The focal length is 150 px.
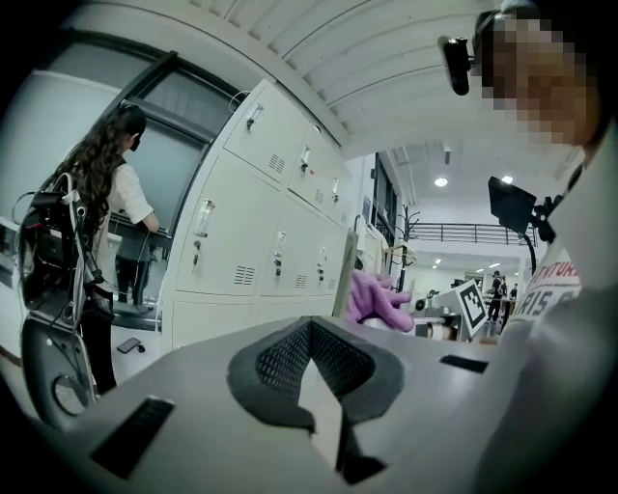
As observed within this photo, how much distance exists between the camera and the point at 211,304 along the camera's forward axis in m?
0.390

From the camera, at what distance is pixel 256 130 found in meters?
0.451

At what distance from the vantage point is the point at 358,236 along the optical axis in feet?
5.293

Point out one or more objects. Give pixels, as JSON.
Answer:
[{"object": "cloth", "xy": [378, 299]}, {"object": "person", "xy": [101, 208]}]

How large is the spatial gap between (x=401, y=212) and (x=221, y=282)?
6333mm

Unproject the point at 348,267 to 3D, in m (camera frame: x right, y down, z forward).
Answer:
(0.392, 0.224, 1.446)

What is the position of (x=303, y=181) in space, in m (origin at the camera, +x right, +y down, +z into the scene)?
(-0.028, -0.307, 0.664)

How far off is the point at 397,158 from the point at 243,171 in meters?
5.304

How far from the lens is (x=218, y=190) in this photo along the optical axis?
390 millimetres

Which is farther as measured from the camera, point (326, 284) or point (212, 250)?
point (326, 284)

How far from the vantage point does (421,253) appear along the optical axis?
5248 millimetres

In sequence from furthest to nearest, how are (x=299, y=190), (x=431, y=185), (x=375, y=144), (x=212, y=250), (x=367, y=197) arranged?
(x=431, y=185) → (x=367, y=197) → (x=375, y=144) → (x=299, y=190) → (x=212, y=250)

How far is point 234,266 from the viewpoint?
446mm

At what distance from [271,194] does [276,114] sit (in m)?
0.381

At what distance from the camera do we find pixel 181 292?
321mm

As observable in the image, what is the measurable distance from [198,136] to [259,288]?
124.3 centimetres

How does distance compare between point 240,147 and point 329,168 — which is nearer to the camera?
point 240,147

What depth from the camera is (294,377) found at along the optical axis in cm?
7.8
